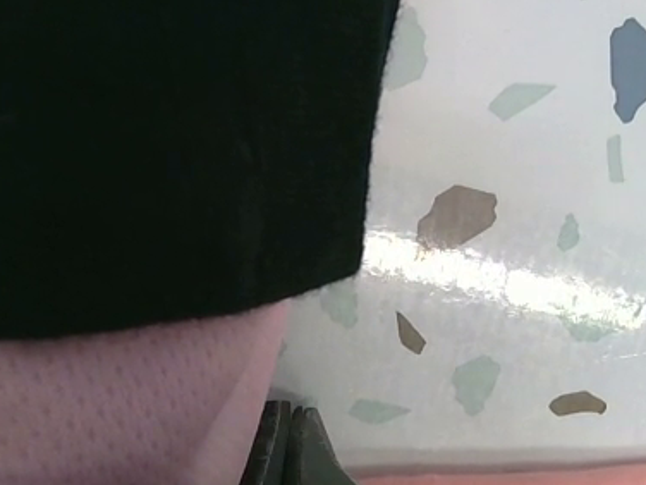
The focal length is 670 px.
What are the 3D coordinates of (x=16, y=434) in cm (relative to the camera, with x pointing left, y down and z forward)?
(2.3, 1.4, 4.9)

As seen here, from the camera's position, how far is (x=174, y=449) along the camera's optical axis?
0.192 feet

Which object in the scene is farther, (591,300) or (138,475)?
(591,300)

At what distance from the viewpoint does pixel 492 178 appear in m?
0.151

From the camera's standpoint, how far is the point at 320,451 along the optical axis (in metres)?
0.113

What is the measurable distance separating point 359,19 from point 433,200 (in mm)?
100

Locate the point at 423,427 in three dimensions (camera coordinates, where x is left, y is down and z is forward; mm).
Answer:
(-23, 43, 152)

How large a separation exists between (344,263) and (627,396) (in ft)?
0.410

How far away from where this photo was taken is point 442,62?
149 millimetres

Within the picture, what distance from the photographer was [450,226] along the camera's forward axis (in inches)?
5.94

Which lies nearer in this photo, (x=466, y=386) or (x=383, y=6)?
(x=383, y=6)

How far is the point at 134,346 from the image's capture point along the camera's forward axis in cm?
5.2

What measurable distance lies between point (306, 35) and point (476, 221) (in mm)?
108

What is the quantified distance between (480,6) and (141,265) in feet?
0.406

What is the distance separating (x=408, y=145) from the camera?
149 millimetres

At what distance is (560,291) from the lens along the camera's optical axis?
0.154 metres

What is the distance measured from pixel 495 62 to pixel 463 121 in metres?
0.014

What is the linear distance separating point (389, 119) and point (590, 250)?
5.5 centimetres

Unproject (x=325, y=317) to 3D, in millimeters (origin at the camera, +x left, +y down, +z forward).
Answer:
(-1, 17, 149)

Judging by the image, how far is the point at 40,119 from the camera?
0.141 ft

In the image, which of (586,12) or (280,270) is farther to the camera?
(586,12)
